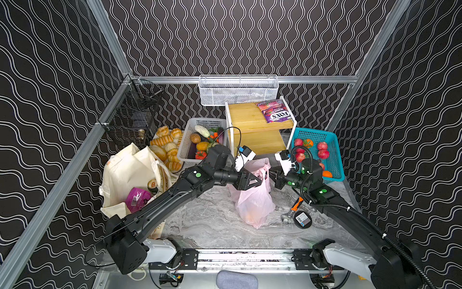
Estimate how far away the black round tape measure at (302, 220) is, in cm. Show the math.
Edges: (302, 211), (302, 229)
True size ≈ 8.0 cm
Apparent size = 229 - 211 = 18 px
Focal length ≈ 180 px
Depth = focal length * true size / apparent size = 180 * 8.0 / 18 = 80.0 cm
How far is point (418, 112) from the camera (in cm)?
63.3
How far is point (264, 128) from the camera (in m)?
0.79
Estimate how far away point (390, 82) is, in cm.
76.5
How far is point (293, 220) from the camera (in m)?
0.86
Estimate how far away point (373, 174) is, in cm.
83.9
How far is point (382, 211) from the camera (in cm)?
79.1
